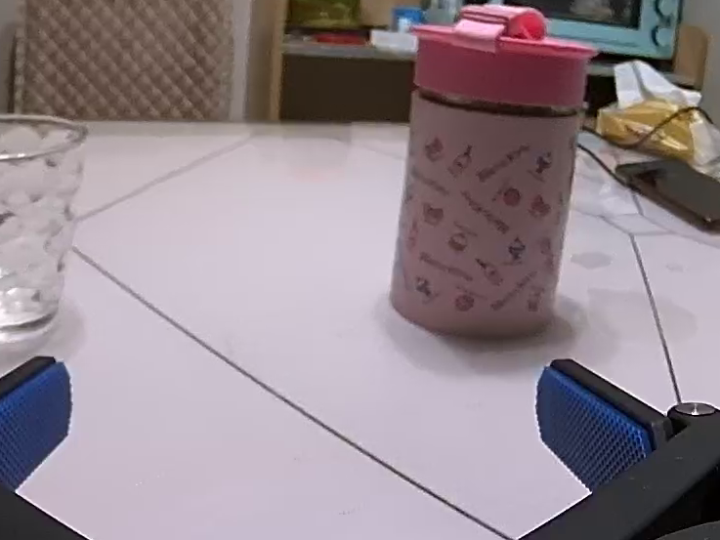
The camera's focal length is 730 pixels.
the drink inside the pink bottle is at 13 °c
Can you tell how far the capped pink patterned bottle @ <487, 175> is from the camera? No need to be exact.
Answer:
About 308 millimeters
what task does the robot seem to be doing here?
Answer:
probably reaching for the pink bottle
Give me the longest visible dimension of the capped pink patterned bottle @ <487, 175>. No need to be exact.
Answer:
About 150 millimeters
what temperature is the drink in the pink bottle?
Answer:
13 °c
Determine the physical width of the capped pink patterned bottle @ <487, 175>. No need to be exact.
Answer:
About 78 millimeters
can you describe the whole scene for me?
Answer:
a gripper with blue textured pads is open over a white table with dark lines across it. a pink patterned bottle with a brighter pink lid stands on the table, with a clear glass off to the left and a dark phone-like object and a yellow and white tissue pack to the right. behind the table there's a quilted beige chair back and a shelf with a light blue appliance on it.
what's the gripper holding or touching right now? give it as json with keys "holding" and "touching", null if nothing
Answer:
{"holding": null, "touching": null}
